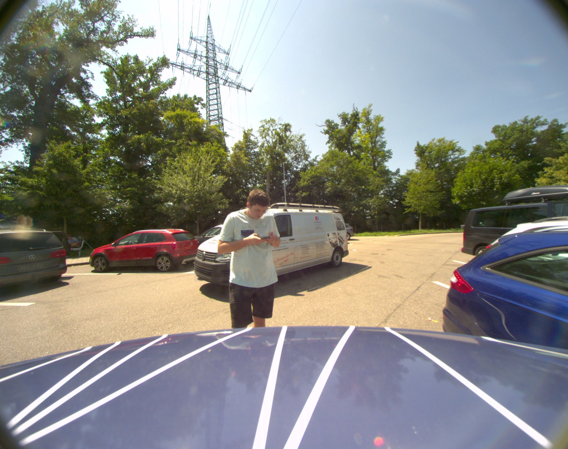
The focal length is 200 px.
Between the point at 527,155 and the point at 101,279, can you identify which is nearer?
the point at 101,279

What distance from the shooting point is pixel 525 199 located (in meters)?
5.75

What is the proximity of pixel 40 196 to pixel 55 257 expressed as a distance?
9.06 m

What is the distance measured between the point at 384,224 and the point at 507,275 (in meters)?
37.4

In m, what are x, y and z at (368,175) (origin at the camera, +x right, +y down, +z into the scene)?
(12.61, -7.74, 30.20)

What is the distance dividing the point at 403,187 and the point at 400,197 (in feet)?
25.2

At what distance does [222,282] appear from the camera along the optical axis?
1.88 m

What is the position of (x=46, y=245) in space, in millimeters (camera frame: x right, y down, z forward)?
(-6699, 520, 5603)

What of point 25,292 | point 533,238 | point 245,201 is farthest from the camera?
point 245,201

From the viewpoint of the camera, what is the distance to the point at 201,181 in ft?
56.6

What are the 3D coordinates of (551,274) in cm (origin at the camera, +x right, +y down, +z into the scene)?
(169, 30, 126)

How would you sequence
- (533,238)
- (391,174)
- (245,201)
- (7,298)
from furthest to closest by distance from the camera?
(391,174) > (245,201) > (7,298) > (533,238)

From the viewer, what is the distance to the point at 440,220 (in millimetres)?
36153

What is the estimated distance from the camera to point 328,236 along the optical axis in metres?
6.42

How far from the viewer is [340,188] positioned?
27175mm

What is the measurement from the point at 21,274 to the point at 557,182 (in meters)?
28.4

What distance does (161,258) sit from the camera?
7.03m

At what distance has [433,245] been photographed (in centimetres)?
1284

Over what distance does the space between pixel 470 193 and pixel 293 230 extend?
30.1 meters

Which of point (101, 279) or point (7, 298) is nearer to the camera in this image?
point (7, 298)

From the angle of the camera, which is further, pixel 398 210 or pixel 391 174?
pixel 391 174

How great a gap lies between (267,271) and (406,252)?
10789 millimetres

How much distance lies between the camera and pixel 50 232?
16635 millimetres
